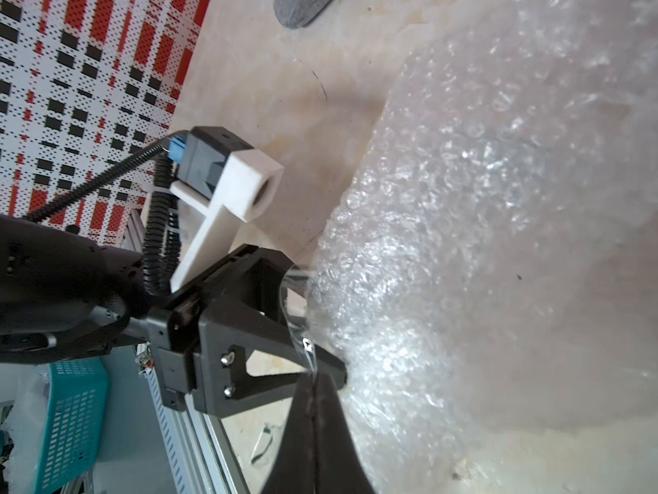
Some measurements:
(1) From where this photo was taken, how far away is the spot at pixel [134, 449]? Tell me briefly.
Solution: Approximately 47.4 centimeters.
(2) Please report the distance between the lens and the spot at pixel [601, 40]. Answer in a sentence.
Solution: The depth is 9.9 centimeters.
(3) Tell me if the spot at pixel [610, 434] is nearer to the camera than 6 centimeters. True or false?
Solution: False
(4) camera to the spot at pixel [436, 71] longer than camera to the spot at pixel [327, 65]? True or false?
Solution: False
(5) Can you tell how far the spot at pixel [472, 277] is from the camera? Tell me briefly.
Solution: Approximately 12.0 centimeters.
(6) Between the spot at pixel [472, 277] and the spot at pixel [610, 434], how far is it? Tell me briefly.
Solution: About 10.7 centimeters apart.
(7) How far away does the spot at pixel [295, 100] sit from the point where this was shot? Answer in a sentence.
Solution: That's 31.4 centimeters.
